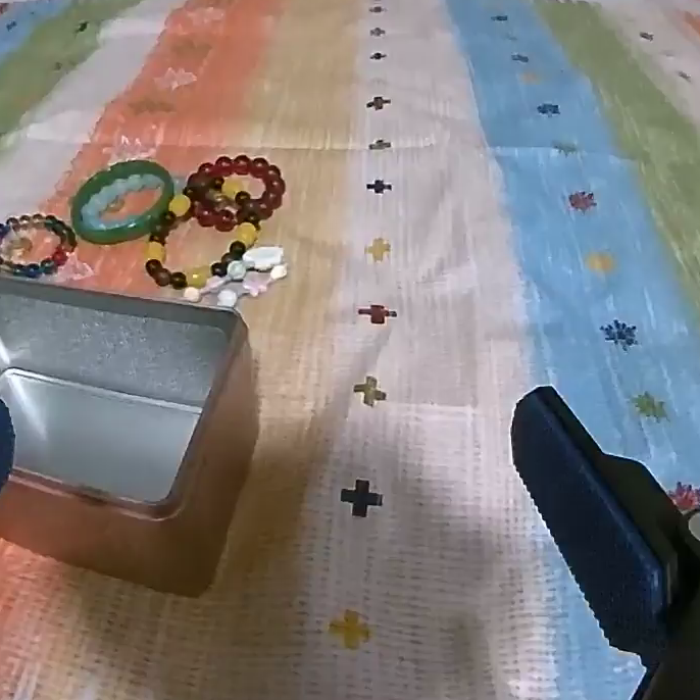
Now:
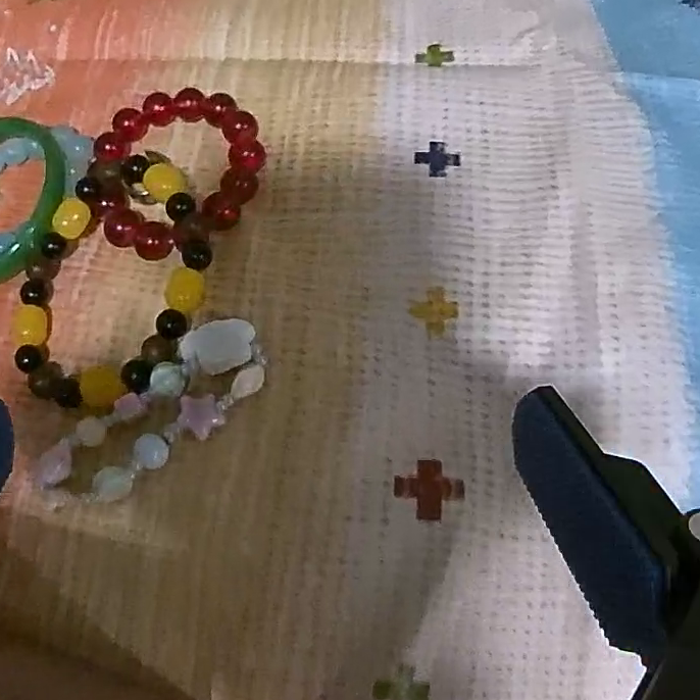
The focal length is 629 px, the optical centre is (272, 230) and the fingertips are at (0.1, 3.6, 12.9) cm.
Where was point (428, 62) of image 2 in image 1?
[376, 147]
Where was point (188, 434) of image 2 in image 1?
[246, 293]
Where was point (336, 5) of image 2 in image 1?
[324, 124]
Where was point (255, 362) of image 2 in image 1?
[283, 264]
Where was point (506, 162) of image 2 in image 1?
[417, 187]
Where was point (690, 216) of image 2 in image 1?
[525, 208]
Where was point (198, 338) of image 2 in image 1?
[253, 253]
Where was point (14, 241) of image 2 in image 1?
[144, 216]
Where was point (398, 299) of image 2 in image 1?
[358, 244]
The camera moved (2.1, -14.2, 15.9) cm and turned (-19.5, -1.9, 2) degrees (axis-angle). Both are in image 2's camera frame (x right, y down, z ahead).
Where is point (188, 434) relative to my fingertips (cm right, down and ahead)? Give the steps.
Match in image 1: (246, 293)
Lens distortion: small
Without the rotation = (246, 293) rotated by (19.5, 1.9, -2) degrees = (265, 76)
Parallax in y = 76 - 434 = -358 px
Pixels from centre = 76 - 230 = -154 px
Depth = (focal length * move down - pixels from centre * move ahead) / parallax = (629 * (-14.2) - (-154) * 15.9) / (-358) = (-8931.8 - (-2448.6)) / (-358) = -6483.2 / (-358) = 18.1 cm
Right of the camera ~ -2.5 cm
Down from the camera ~ 6.1 cm
From the fingertips = (right, down, depth) - fingertips = (-2.5, 6.1, 18.1) - (0.1, 3.6, 12.9) = (-2.6, 2.5, 5.2) cm
Between the fingers? no
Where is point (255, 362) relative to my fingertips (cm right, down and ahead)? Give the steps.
Match in image 1: (283, 264)
Lens distortion: small
Without the rotation = (283, 264) rotated by (19.5, 1.9, -2) degrees = (302, 44)
Parallax in y = 44 - 362 = -318 px
Pixels from centre = 44 - 230 = -186 px
Depth = (focal length * move down - pixels from centre * move ahead) / parallax = (629 * (-14.2) - (-186) * 15.9) / (-318) = (-8931.8 - (-2957.4)) / (-318) = -5974.4 / (-318) = 18.8 cm
Right of the camera = (x - centre x) * depth / focal length = (255 - 272) * 18.8 / 629 = -0.5 cm
Down from the camera = (y - centre y) * depth / focal length = (362 - 230) * 18.8 / 629 = 3.9 cm
From the fingertips = (right, down, depth) - fingertips = (-0.5, 3.9, 18.8) - (0.1, 3.6, 12.9) = (-0.6, 0.3, 5.9) cm
Between the fingers? no
